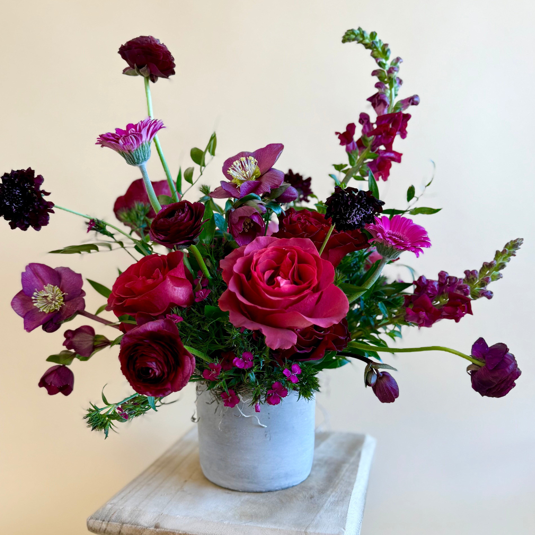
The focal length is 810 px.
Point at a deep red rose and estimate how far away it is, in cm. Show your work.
Location: (281, 289)
Edges: (223, 274), (348, 306)
Apparent size = √((348 − 223)² + (306 − 274)²) = 129 px
Actual size ≈ 11.7 cm
Depth = focal length × actual size ÷ apparent size = 810 × 11.7 ÷ 129 = 73.5 cm
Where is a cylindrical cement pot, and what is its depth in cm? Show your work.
Location: (255, 442)
Edges: (199, 439), (313, 447)
Apparent size = √((313 − 199)² + (447 − 439)²) = 114 px
Actual size ≈ 12.7 cm
Depth = focal length × actual size ÷ apparent size = 810 × 12.7 ÷ 114 = 90.2 cm
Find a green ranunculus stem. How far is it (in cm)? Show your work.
Location: (414, 349)
Edges: (351, 345), (484, 363)
Apparent size = √((484 − 351)² + (363 − 345)²) = 134 px
Actual size ≈ 13.7 cm
Depth = focal length × actual size ÷ apparent size = 810 × 13.7 ÷ 134 = 82.8 cm
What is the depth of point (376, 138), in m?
0.88
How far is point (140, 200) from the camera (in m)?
0.93
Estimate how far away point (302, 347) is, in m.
0.80
